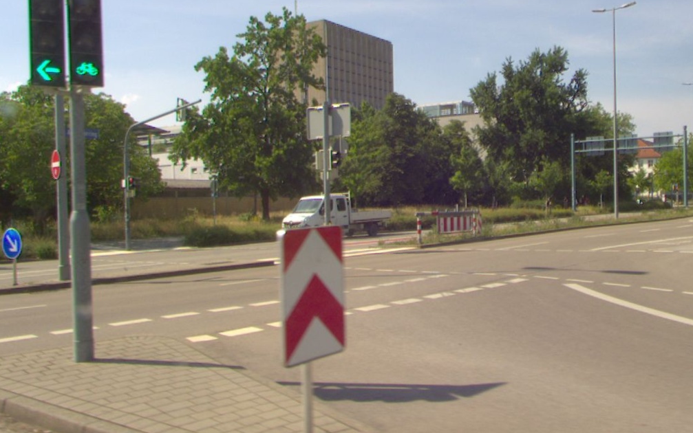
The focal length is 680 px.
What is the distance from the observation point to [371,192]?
225 ft

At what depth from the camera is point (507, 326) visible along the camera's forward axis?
817cm

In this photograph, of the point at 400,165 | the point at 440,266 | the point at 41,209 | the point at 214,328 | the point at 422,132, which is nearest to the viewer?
the point at 214,328

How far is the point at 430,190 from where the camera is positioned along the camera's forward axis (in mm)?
72169

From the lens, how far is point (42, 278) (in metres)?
17.9

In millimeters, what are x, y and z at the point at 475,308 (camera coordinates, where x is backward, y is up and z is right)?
(-9340, -1244, 1821)

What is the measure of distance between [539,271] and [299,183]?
33.0 metres

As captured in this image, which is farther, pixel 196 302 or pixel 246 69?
pixel 246 69

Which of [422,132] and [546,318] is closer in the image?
[546,318]

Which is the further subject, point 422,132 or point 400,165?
point 422,132

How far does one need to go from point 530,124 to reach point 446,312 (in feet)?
230

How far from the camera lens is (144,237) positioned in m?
37.4

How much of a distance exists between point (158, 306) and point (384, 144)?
53.1 metres

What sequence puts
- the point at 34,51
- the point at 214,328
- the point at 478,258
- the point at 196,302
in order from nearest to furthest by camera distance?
the point at 34,51, the point at 214,328, the point at 196,302, the point at 478,258

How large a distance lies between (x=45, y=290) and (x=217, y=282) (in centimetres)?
339

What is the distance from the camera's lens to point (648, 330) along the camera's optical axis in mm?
7758

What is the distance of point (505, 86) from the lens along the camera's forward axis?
250 ft

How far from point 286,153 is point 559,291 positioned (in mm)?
35247

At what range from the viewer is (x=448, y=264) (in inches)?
642

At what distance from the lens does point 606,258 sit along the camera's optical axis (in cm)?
1528

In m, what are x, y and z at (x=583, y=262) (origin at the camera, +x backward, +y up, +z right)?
(-14.63, -1.00, 5.32)

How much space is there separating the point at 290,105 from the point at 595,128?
39928 millimetres

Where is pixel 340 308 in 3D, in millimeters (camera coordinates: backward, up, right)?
(-4189, -544, -29)
